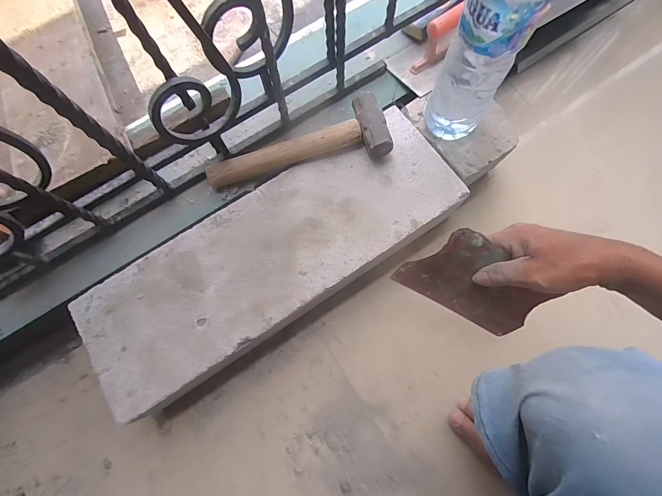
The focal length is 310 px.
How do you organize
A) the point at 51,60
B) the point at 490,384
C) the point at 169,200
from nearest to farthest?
the point at 490,384
the point at 169,200
the point at 51,60

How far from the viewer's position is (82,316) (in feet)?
1.460

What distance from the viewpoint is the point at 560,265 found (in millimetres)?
290

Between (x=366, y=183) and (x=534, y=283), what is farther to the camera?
(x=366, y=183)

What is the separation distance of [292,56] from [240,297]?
0.431 meters

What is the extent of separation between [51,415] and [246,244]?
0.423 meters

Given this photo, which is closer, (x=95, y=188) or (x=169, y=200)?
(x=95, y=188)

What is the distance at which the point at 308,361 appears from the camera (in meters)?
0.519

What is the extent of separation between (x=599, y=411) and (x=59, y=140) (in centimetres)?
69.7

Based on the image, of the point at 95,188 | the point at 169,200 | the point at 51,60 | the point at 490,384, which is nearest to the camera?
the point at 490,384

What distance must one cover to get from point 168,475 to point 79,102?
595 millimetres

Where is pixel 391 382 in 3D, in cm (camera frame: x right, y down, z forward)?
(9.9, 21.7, 50.8)

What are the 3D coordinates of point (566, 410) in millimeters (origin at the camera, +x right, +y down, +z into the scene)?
(152, 104, 202)

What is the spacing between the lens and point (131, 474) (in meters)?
0.481

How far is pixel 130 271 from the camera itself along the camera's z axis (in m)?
0.458

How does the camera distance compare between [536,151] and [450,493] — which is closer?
[450,493]

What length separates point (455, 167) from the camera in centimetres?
49.1

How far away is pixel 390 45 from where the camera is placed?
568 mm

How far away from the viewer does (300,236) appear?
1.546 ft

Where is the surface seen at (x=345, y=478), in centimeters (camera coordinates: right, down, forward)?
(2.2, 34.7, 47.2)

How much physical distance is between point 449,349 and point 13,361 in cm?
69.8

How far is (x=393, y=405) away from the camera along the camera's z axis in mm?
501

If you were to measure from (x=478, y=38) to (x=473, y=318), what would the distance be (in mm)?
329
